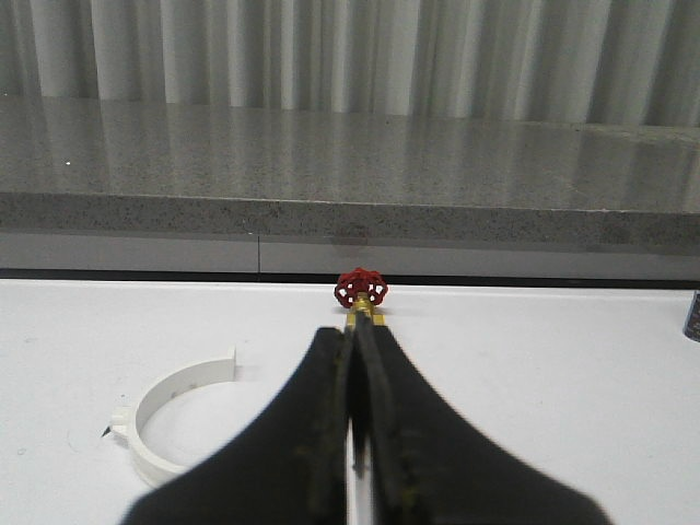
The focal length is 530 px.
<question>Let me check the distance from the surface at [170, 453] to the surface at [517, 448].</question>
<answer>235 millimetres</answer>
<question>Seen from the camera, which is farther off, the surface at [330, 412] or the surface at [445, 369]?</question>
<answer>the surface at [445, 369]</answer>
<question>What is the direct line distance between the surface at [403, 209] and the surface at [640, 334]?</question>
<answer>258 millimetres</answer>
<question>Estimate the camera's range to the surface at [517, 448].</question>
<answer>373 millimetres</answer>
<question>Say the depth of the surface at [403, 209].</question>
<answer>556 millimetres</answer>
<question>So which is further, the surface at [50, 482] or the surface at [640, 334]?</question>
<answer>the surface at [640, 334]</answer>
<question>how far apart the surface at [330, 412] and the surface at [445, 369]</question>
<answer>390 millimetres</answer>
